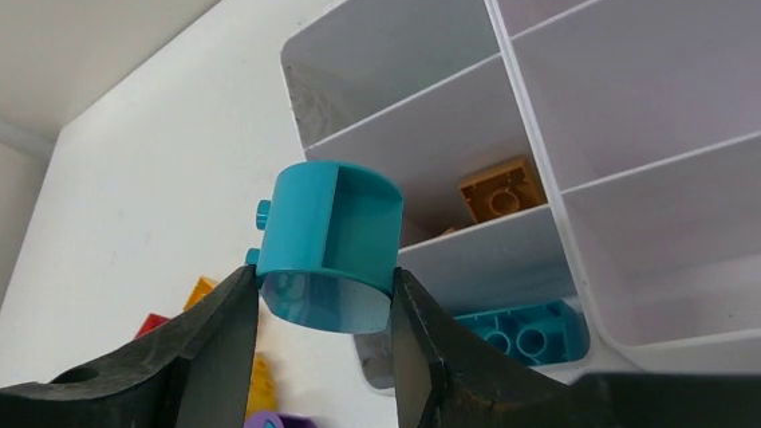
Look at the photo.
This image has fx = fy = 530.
**Tap the rounded teal brick at (330, 248) on its left side, camera view. Does the rounded teal brick at (330, 248) end up farther or closer, relative to the orange brick at (503, 187)?**
closer

**Hauling the orange brick at (503, 187) over to the rounded teal brick at (330, 248), which side of the orange brick at (503, 187) is the leading side, left or right?**
left

**Suppose the orange brick at (503, 187) were placed in the rounded teal brick at (330, 248)'s spot. Would it appear larger in the camera image than it does now?**
yes

**Does a rightward nudge carry the tray at (507, 38) toward the centre or away from the centre of the image?**
away from the centre

